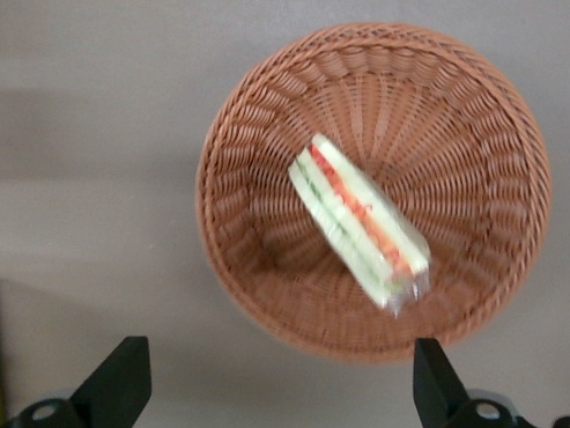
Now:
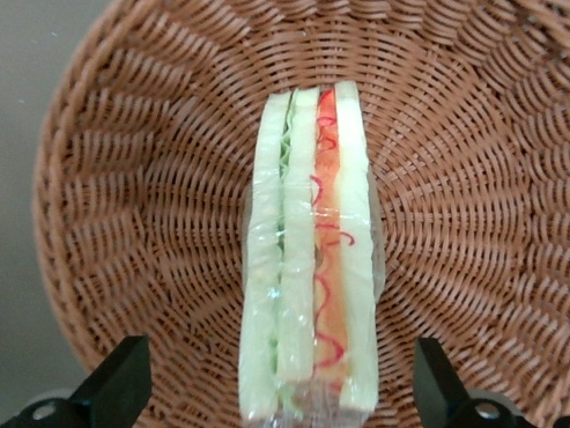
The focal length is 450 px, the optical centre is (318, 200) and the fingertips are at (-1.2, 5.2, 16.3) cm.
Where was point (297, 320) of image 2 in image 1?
[372, 256]
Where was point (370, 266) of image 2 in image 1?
[385, 211]
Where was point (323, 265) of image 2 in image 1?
[367, 226]
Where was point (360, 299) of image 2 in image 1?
[390, 227]
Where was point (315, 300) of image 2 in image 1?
[373, 242]
